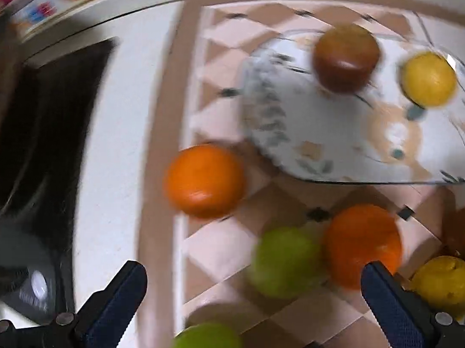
| the green fruit at (285,263) aperture needed | 52 mm |
